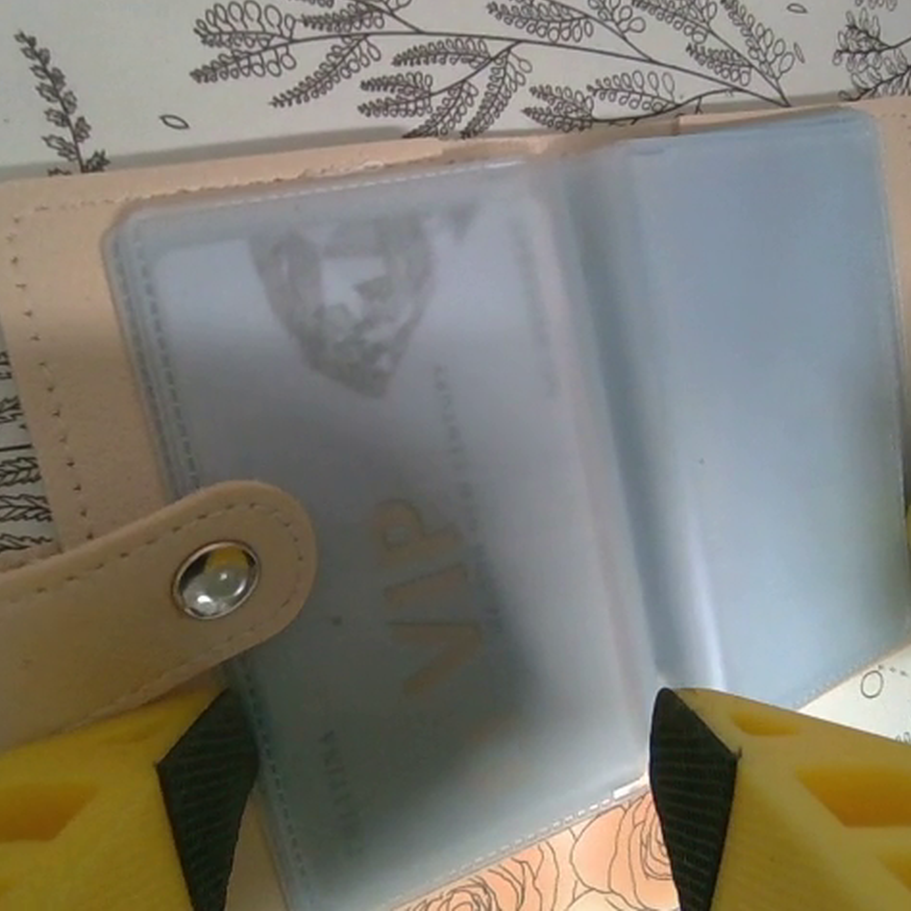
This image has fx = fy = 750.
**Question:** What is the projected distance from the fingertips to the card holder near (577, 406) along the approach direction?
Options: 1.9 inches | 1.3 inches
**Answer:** 1.3 inches

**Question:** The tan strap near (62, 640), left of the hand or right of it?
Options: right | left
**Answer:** left

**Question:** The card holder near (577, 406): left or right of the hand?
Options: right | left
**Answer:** right

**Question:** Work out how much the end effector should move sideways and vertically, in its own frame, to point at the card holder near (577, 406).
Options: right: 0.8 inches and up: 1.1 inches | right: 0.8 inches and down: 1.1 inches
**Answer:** right: 0.8 inches and up: 1.1 inches

